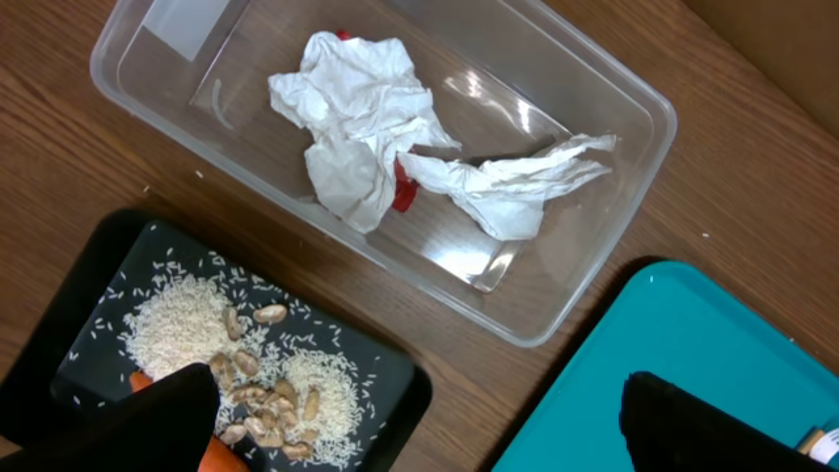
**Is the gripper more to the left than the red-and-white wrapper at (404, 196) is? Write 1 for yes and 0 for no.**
0

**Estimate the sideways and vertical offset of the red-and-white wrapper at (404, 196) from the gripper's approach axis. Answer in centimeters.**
left by 1.3 cm, down by 4.0 cm

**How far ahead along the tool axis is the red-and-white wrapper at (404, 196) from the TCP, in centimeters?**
about 23.0 cm

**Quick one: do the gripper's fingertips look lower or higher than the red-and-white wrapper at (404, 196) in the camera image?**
lower

